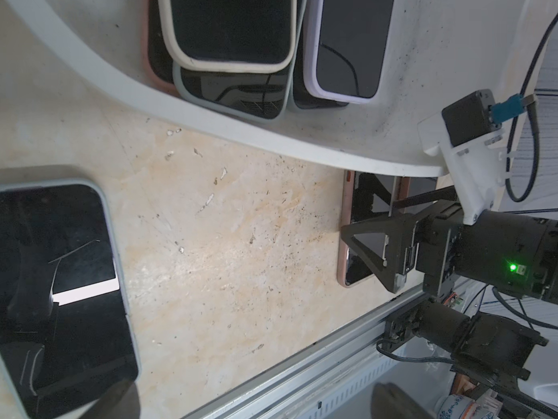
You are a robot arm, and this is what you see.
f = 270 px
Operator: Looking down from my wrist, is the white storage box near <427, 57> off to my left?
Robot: Nope.
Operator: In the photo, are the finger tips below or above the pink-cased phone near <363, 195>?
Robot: Below.
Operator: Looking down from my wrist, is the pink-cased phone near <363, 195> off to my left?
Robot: Nope.
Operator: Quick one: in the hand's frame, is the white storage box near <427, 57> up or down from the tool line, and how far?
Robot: Up: 11.5 cm.
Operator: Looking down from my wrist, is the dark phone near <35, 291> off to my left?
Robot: Yep.
